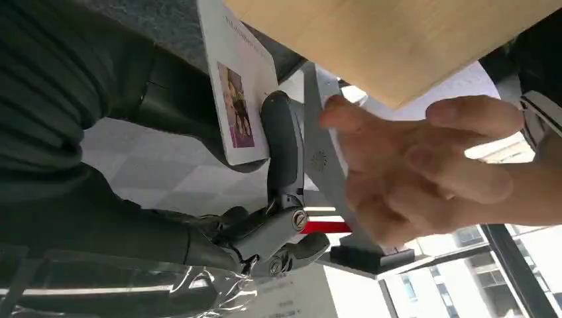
In three-dimensional space, how far apart are the point at x=439, y=267 and the grey stand @ x=331, y=185?
A: 2.66 m
B: 5.12 m
A
what is distance of the grey stand @ x=331, y=185 to the camera
A: 0.12 m
B: 0.27 m
C: 1.28 m
D: 0.58 m
C
What's the range from the camera to the light wooden board @ x=397, y=40?
A: 0.39 m
B: 0.08 m
C: 0.84 m
D: 0.18 m
A
Is the point at x=207, y=167 more distant from the camera than 5 m?
A: No
B: Yes
A
